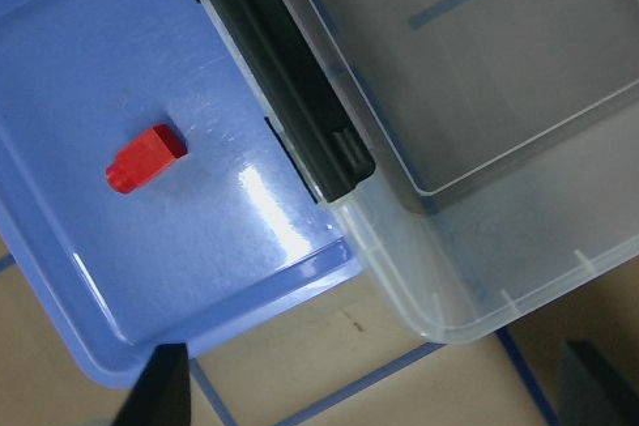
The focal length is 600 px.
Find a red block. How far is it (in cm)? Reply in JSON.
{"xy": [157, 148], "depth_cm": 45.6}
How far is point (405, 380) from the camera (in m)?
0.504
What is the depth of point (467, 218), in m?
0.484
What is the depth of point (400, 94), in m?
0.474
